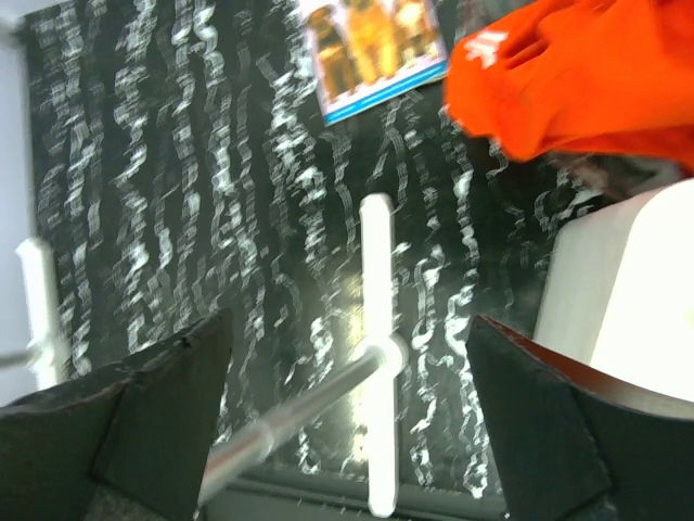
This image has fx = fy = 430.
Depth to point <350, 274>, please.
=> About 20.7 inches
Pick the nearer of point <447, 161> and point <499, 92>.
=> Point <499, 92>
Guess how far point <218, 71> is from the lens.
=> About 22.8 inches
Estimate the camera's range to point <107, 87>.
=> About 25.6 inches
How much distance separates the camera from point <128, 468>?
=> About 3.2 inches
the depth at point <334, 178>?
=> About 20.8 inches
